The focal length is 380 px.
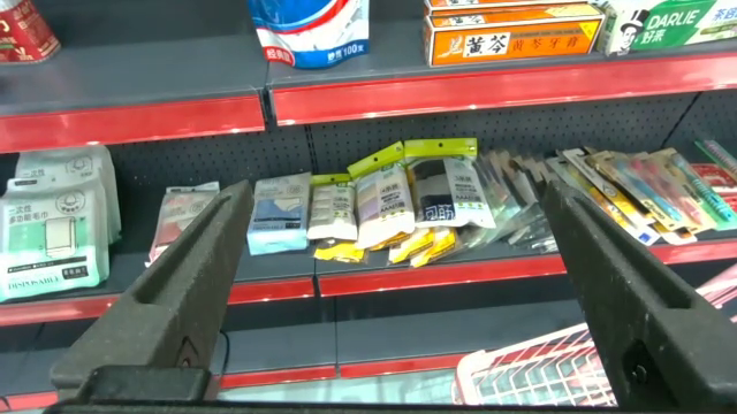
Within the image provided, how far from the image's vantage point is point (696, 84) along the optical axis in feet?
1.403

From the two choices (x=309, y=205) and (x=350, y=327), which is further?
(x=350, y=327)

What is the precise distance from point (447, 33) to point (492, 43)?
0.166 feet

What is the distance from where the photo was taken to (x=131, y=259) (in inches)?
30.50

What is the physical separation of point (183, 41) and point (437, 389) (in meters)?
0.987

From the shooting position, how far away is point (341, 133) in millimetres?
827

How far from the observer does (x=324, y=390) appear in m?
1.044

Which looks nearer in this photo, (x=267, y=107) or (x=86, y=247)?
(x=267, y=107)

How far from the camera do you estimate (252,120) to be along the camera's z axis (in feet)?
1.358

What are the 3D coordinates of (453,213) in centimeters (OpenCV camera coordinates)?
(15.5, 0.8, 66.3)

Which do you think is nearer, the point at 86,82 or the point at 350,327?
the point at 86,82

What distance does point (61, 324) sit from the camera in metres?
1.078

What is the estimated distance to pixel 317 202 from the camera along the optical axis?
0.796 meters

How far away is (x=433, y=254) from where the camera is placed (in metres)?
0.687

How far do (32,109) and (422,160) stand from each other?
0.600 meters

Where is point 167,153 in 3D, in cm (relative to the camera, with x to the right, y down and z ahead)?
(-43.7, -12.4, 84.0)

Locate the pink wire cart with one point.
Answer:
(530,368)

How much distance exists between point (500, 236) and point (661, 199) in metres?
0.380
